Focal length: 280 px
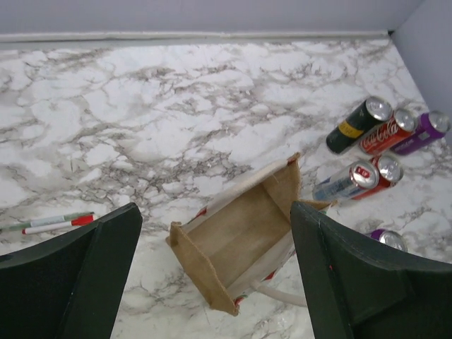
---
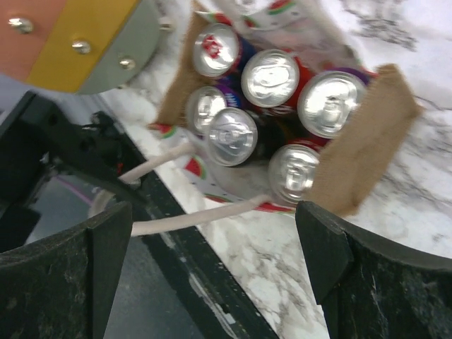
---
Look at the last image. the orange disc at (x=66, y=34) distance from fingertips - 37.4 cm
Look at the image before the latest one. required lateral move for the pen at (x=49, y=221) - left
